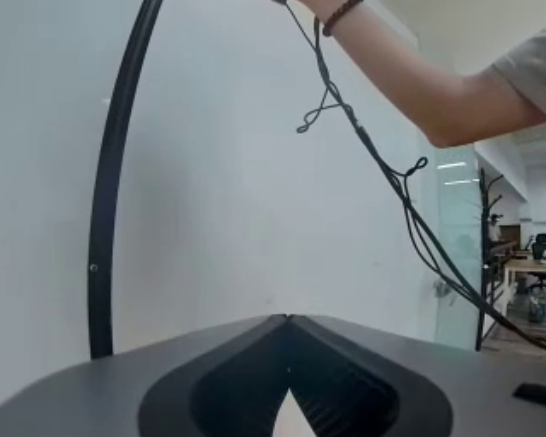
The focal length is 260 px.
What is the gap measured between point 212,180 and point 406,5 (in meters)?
2.585

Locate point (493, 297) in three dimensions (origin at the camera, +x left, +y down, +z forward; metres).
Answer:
(-3.297, 1.309, 3.077)

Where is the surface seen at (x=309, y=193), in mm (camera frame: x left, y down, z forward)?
(-112, -76, 782)

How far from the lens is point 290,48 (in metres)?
0.752

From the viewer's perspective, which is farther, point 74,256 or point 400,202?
point 400,202

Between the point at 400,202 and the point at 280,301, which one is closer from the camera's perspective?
the point at 280,301

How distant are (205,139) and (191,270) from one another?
12.50 inches

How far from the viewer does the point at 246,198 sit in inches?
26.38

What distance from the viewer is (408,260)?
42.96 inches

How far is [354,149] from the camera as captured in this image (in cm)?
90.2

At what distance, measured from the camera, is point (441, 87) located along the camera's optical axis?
0.248 meters

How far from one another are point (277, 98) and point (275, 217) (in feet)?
1.183

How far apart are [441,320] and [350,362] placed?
1.619m

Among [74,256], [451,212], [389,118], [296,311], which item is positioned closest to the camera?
[74,256]

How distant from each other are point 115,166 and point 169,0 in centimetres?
66.7

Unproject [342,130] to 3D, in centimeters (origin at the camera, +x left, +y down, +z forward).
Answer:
(-24.8, -31.7, 87.0)

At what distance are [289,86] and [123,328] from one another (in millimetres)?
787

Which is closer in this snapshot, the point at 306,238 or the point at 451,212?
the point at 306,238

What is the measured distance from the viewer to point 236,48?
64.8 centimetres

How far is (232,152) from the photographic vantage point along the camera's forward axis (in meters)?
0.650

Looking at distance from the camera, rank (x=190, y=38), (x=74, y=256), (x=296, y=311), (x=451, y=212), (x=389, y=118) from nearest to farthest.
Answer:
1. (x=74, y=256)
2. (x=190, y=38)
3. (x=296, y=311)
4. (x=389, y=118)
5. (x=451, y=212)

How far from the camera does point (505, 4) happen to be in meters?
1.229

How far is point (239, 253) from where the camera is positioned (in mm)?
658
